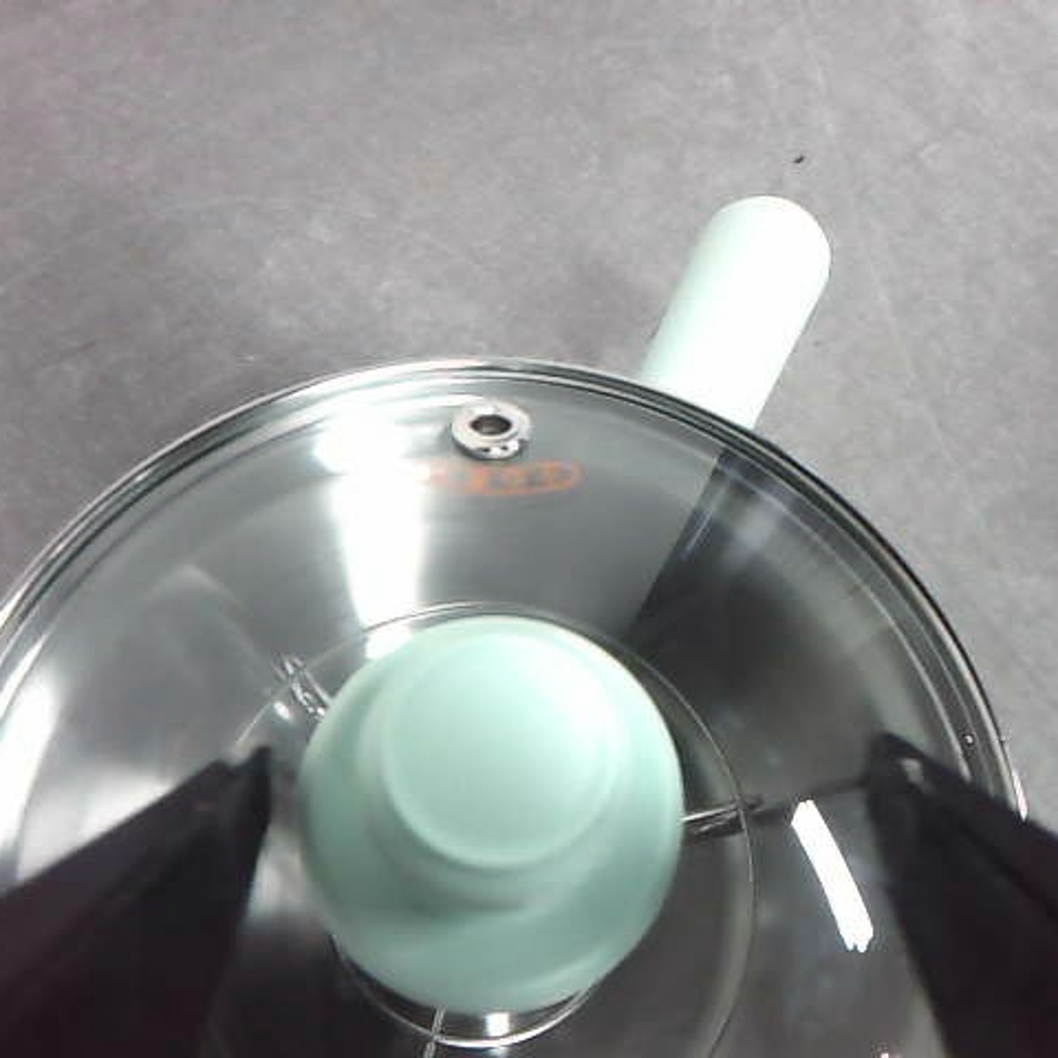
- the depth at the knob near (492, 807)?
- Approximately 10.9 centimeters
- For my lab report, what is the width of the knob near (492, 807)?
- Approximately 4.7 centimeters
